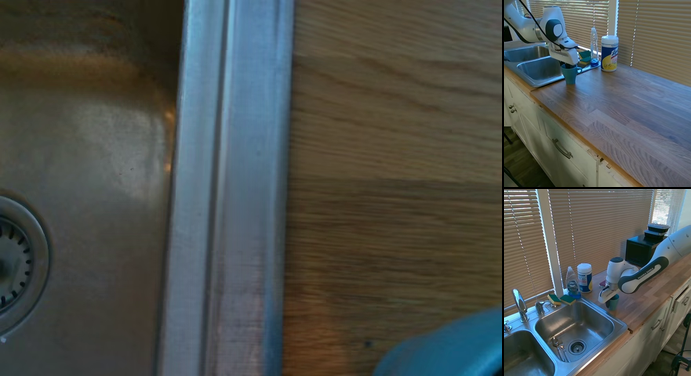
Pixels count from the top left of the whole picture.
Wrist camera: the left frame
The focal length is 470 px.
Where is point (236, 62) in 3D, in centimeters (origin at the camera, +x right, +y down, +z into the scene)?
(-0.9, -5.2, 18.9)

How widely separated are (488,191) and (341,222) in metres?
0.060

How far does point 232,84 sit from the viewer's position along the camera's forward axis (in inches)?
7.36

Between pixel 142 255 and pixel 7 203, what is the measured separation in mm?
116

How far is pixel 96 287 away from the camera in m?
0.359

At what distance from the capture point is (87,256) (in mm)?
364

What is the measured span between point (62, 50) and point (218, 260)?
0.293 m

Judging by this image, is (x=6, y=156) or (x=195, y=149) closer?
(x=195, y=149)

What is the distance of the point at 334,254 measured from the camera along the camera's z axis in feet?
0.597

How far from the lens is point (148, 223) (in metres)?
0.367

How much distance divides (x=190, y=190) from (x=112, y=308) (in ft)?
0.708

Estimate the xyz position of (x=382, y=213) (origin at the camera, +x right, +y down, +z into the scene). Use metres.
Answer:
(0.049, 0.009, 0.186)

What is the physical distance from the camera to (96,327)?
35.3 cm

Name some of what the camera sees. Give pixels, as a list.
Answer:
- mug (448, 352)

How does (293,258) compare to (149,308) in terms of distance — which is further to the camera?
(149,308)

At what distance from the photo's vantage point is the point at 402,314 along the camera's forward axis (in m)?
0.178

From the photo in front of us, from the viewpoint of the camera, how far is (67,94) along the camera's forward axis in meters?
0.387
